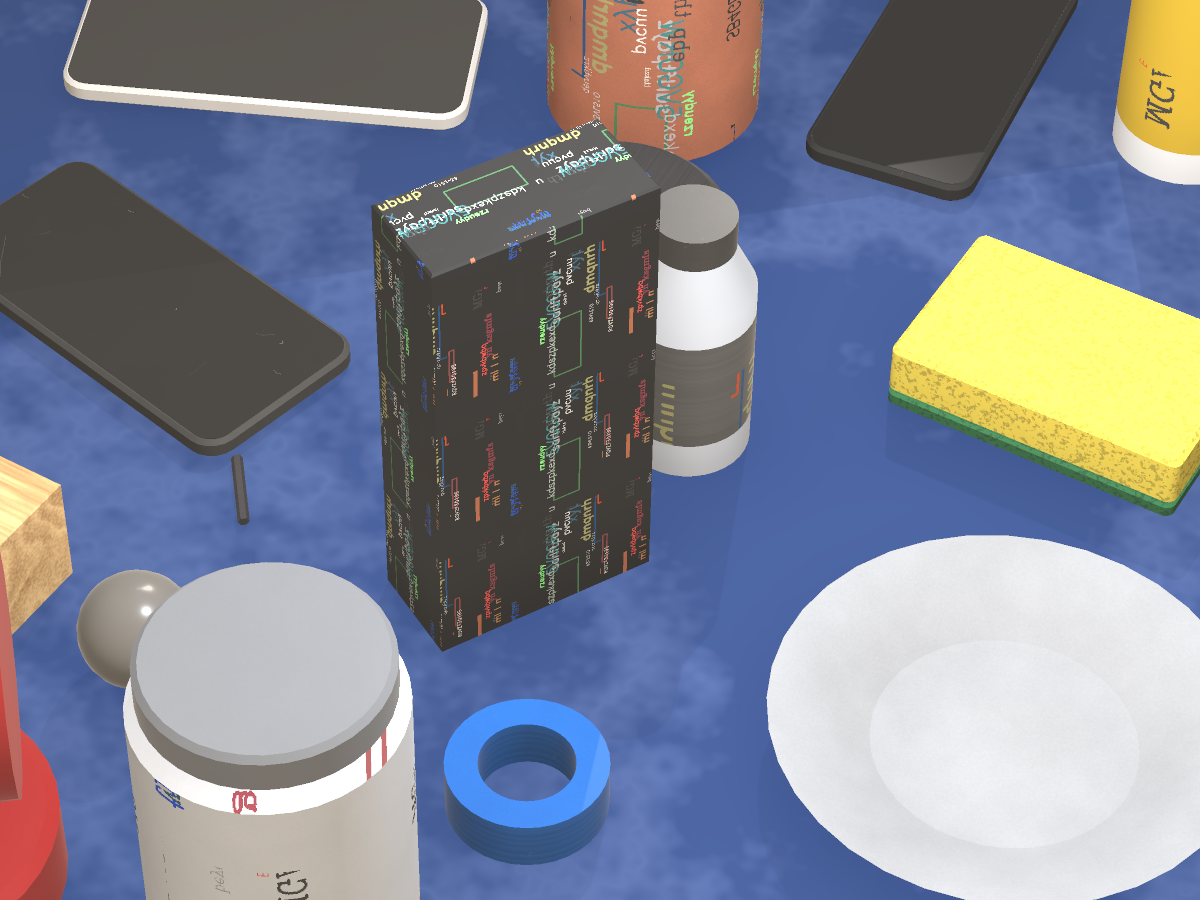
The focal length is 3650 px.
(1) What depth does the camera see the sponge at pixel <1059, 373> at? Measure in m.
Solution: 1.3 m
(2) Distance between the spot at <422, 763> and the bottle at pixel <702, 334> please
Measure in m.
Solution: 0.2 m
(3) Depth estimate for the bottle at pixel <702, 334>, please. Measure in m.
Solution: 1.2 m
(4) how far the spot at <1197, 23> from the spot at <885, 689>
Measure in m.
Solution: 0.3 m
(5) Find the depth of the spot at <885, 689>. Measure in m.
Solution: 1.2 m
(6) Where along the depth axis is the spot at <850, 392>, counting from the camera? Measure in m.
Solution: 1.3 m
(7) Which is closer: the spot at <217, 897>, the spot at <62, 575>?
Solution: the spot at <217, 897>
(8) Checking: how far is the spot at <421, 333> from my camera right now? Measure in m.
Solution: 1.1 m
